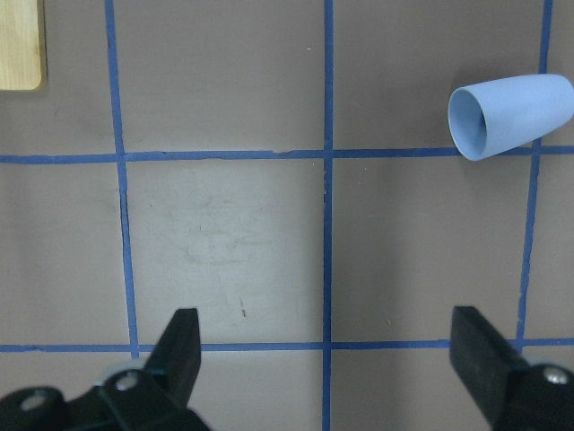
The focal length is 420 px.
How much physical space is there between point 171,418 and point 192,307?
0.452 meters

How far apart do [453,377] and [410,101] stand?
346 mm

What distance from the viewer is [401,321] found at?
1.697 feet

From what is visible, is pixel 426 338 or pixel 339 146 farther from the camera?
pixel 426 338

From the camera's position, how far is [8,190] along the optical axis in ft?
1.603

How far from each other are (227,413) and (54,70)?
1.509ft

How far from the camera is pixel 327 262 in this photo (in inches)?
19.86

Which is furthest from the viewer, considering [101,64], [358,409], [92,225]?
[358,409]

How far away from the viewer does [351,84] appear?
0.470 metres

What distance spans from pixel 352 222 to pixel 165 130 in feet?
0.790

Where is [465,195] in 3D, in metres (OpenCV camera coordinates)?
(0.200, -0.022, 0.492)

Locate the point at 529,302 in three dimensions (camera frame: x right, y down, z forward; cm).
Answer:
(28.9, 10.8, 51.4)

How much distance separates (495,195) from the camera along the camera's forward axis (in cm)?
49.2

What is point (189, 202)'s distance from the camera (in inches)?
19.36

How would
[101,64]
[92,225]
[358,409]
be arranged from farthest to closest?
1. [358,409]
2. [92,225]
3. [101,64]

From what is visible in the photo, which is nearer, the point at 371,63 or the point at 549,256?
the point at 371,63

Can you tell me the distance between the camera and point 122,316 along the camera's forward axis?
0.515 m

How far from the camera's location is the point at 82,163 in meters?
0.484

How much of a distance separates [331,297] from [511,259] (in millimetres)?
222

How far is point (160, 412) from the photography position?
0.083 meters

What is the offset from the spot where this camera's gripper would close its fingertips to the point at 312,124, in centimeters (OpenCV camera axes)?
(0.9, -14.0, 31.8)

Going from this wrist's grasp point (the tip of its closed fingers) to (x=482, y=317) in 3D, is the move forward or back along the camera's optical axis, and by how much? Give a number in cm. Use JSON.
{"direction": "back", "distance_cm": 2.7}

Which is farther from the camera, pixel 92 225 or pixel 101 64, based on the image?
pixel 92 225

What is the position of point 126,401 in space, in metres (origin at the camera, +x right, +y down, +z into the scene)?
(-0.037, 0.041, 0.091)

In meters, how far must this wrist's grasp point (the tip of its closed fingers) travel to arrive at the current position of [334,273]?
0.351

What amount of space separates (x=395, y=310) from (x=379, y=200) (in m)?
0.138

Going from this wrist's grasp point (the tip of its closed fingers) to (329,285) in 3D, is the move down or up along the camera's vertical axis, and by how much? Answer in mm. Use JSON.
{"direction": "down", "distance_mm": 49}
